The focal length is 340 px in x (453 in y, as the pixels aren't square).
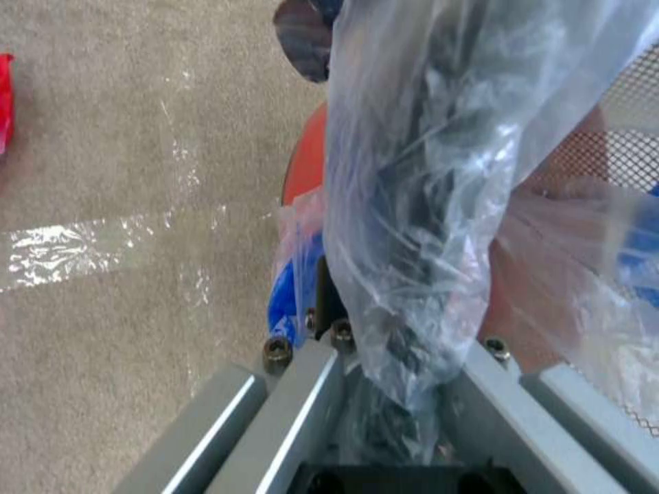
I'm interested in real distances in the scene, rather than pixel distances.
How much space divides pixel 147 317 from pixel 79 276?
72mm

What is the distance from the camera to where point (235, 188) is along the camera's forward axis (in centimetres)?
39.9

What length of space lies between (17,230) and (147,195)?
0.118 m

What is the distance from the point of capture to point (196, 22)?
1.257 feet

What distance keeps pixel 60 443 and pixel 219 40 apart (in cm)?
36.7

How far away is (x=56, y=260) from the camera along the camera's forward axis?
13.29 inches

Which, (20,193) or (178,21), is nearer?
(20,193)

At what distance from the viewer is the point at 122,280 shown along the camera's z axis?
0.358 m

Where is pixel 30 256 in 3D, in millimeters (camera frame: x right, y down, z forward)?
(-296, 8, 330)

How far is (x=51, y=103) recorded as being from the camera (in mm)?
336

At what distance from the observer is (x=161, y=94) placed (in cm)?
37.1

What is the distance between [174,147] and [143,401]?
0.700ft

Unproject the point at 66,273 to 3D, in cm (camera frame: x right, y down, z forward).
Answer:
(-26.8, 2.1, 34.1)

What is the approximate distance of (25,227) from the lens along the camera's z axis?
32.9 cm

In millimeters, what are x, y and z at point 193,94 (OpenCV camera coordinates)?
(-155, -130, 382)

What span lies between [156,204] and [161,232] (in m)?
0.023

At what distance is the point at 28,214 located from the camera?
1.082 feet

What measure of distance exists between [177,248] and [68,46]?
0.187 metres

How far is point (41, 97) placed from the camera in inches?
13.11
